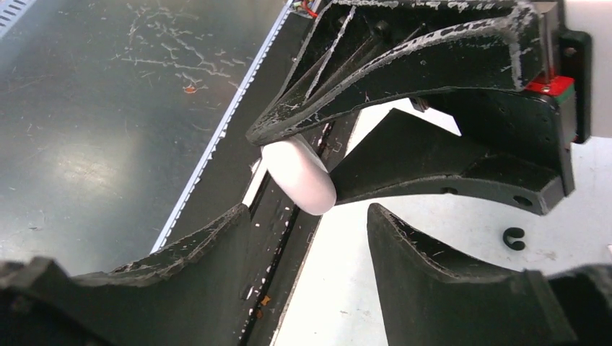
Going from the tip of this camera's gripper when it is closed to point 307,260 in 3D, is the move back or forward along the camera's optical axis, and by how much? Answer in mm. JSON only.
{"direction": "forward", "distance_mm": 199}

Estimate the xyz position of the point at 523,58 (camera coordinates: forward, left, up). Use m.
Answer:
(0.083, -0.058, 0.031)

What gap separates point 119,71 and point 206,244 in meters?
0.424

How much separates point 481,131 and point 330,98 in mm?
72

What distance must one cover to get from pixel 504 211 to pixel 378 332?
0.211m

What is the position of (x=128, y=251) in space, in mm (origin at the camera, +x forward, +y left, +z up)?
(340, 199, -87)

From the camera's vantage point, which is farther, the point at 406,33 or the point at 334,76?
the point at 334,76

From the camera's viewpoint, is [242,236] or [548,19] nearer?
[548,19]

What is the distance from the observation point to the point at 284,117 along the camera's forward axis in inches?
5.68

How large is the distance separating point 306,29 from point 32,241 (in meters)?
0.428

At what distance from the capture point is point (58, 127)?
1.266 ft

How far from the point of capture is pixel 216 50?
0.434 metres

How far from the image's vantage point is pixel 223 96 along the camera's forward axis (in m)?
0.410

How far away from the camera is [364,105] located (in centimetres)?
12.4

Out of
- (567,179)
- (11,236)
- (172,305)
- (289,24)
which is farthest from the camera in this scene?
(289,24)

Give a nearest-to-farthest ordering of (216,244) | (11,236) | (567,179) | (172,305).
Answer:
(172,305)
(216,244)
(567,179)
(11,236)

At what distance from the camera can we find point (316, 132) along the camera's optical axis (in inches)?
15.71

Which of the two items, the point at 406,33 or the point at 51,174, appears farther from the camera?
the point at 51,174

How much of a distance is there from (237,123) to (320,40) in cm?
26.0

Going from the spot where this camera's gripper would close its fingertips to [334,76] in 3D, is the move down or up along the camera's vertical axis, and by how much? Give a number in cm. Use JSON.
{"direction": "up", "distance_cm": 6.1}

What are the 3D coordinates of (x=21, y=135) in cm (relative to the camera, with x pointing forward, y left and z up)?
(38.0, 35.6, 4.7)

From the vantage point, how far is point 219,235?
0.103 meters

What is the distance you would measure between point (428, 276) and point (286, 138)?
96mm

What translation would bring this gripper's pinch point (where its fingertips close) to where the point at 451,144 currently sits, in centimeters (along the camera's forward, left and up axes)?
(0.8, -7.3, 3.3)

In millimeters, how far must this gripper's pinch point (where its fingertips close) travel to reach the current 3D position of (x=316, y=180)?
16

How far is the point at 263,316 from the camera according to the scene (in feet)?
1.091

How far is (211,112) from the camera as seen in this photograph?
0.401 metres
